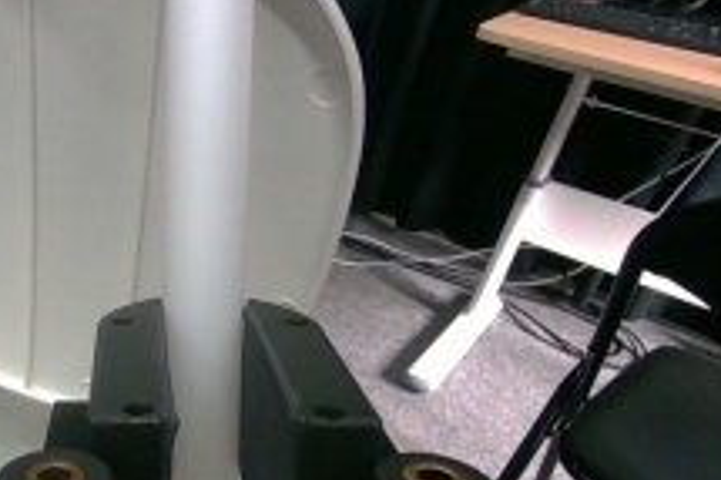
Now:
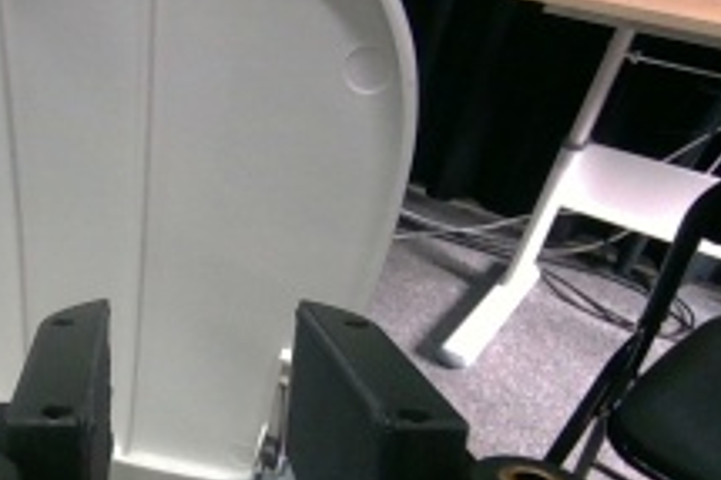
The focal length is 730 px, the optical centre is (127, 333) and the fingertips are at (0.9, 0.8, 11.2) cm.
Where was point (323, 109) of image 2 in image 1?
[291, 117]
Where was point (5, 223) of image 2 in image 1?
[22, 212]
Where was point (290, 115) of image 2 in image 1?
[265, 122]
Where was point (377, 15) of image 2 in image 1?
[331, 39]
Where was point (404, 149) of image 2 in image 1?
[353, 155]
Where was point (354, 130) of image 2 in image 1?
[314, 138]
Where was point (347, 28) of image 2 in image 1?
[310, 52]
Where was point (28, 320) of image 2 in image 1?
[36, 298]
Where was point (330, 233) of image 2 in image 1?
[287, 236]
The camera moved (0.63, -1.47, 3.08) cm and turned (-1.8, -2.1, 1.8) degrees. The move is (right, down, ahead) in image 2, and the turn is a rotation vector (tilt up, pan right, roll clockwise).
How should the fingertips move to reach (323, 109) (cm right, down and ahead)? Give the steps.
In image 1: (291, 117)
Lens distortion: small
Without the rotation = (291, 117) rotated by (1.8, 2.1, -1.8) degrees = (314, 84)
Disparity in y = 84 - 109 = -25 px
Pixels from centre = 84 - 333 = -249 px
Depth = (focal length * move down - pixels from centre * move ahead) / disparity = (730 * (-1.47) - (-249) * 3.08) / (-25) = (-1073.1 - (-766.92)) / (-25) = -306.18 / (-25) = 12.2 cm
Right of the camera = (x - centre x) * depth / focal length = (323 - 127) * 12.2 / 730 = 3.3 cm
Down from the camera = (y - centre y) * depth / focal length = (109 - 333) * 12.2 / 730 = -3.7 cm
Offset = (right, down, depth) - fingertips = (3.3, -3.7, 12.2) - (0.9, 0.8, 11.2) = (2.4, -4.5, 1.0) cm
If I closed now, would that point be between the fingertips? no
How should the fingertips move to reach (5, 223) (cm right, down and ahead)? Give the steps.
In image 1: (22, 212)
Lens distortion: small
Without the rotation = (22, 212) rotated by (1.8, 2.1, -1.8) degrees = (45, 192)
Disparity in x = 45 - 5 = 40 px
Pixels from centre = 45 - 127 = -82 px
Depth = (focal length * move right - pixels from centre * move ahead) / disparity = (730 * 0.63 - (-82) * 3.08) / 40 = (459.9 - (-252.56)) / 40 = 712.46 / 40 = 17.8 cm
Right of the camera = (x - centre x) * depth / focal length = (5 - 127) * 17.8 / 730 = -3.0 cm
Down from the camera = (y - centre y) * depth / focal length = (223 - 333) * 17.8 / 730 = -2.7 cm
Offset = (right, down, depth) - fingertips = (-3.0, -2.7, 17.8) - (0.9, 0.8, 11.2) = (-3.9, -3.5, 6.6) cm
If I closed now, would that point be between the fingertips? no
